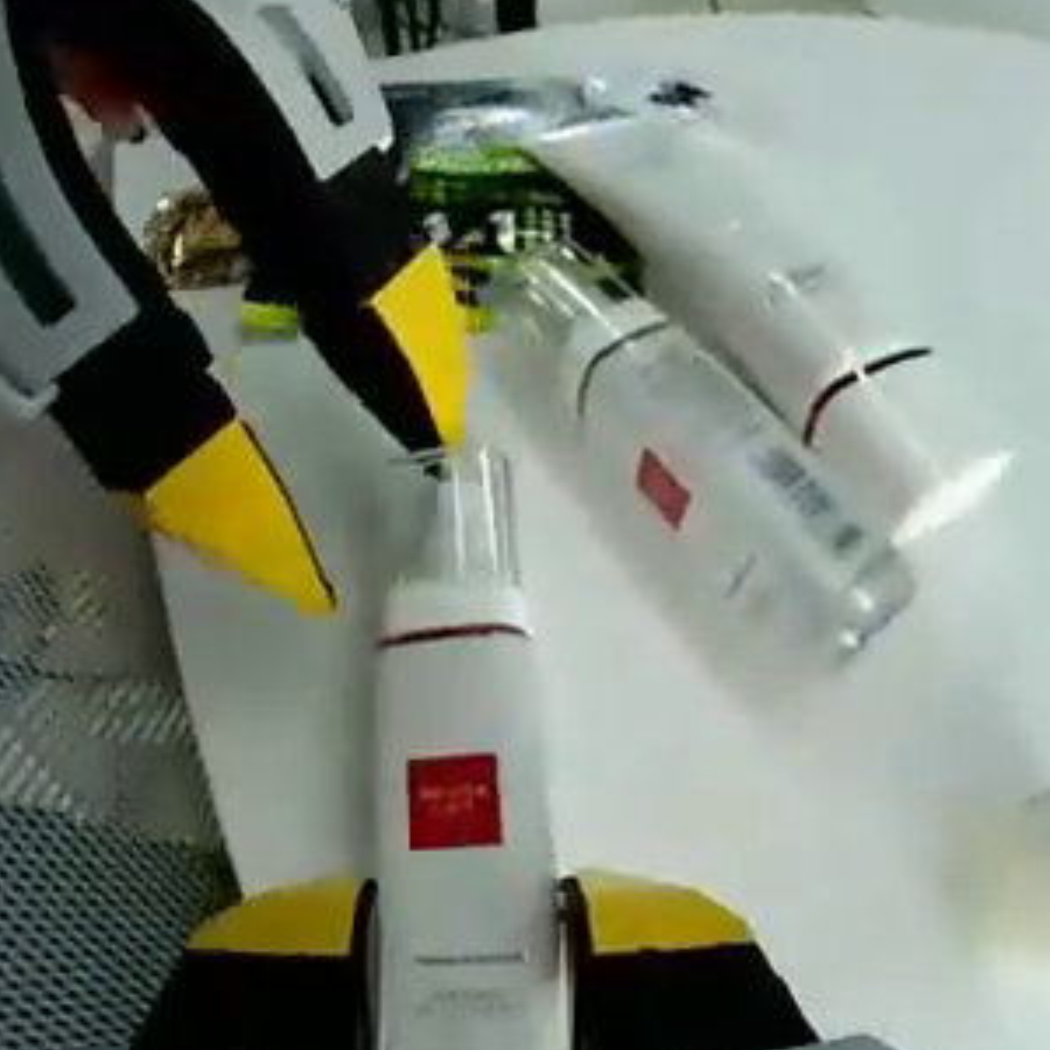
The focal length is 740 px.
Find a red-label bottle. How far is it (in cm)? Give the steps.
Position in the image: (467, 834)
Edge pixels: (374, 785), (542, 778)
Apparent span = √((542 - 374)² + (785 - 778)²) = 168 px
Actual span ≈ 2.7 cm
Depth = focal length × actual span / apparent span = 740 × 2.7 / 168 = 11.9 cm
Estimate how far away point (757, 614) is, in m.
0.143
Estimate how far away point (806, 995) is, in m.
0.118
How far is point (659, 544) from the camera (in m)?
0.162
